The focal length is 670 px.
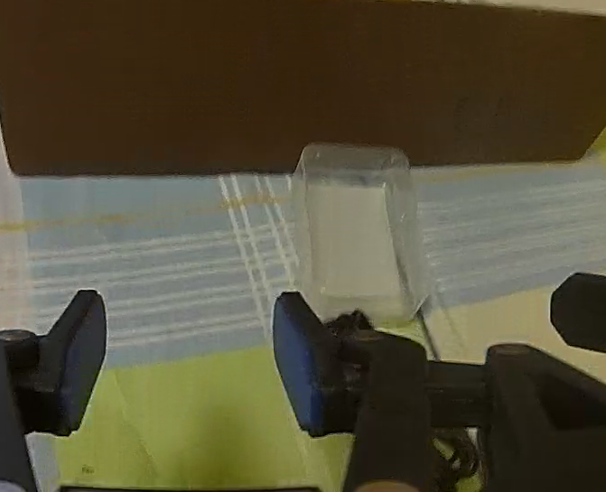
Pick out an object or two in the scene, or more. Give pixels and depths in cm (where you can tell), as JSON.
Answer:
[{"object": "clear plastic case", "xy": [358, 232]}, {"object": "brown box", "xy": [299, 92], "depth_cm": 29.6}]

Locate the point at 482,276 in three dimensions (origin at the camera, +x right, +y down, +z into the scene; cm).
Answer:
(9.5, 1.8, 34.7)

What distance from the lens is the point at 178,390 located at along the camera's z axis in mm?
281

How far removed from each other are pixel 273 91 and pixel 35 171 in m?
0.12

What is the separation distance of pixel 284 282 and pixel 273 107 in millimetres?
82

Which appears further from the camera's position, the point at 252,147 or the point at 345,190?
the point at 345,190

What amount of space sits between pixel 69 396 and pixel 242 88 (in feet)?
0.67

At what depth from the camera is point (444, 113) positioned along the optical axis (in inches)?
13.00

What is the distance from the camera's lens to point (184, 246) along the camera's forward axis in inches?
12.48

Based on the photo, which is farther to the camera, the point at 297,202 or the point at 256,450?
the point at 297,202

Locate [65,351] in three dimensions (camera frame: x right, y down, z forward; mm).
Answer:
(-41, 19, 112)

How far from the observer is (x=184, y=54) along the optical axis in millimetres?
260

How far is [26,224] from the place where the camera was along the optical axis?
11.82 inches

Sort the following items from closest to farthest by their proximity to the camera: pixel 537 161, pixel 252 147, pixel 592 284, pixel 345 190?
1. pixel 592 284
2. pixel 252 147
3. pixel 345 190
4. pixel 537 161

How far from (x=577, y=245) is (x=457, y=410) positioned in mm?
306

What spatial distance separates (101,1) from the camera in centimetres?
22.8

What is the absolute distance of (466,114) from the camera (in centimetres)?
33.6

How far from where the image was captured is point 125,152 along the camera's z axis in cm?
30.9
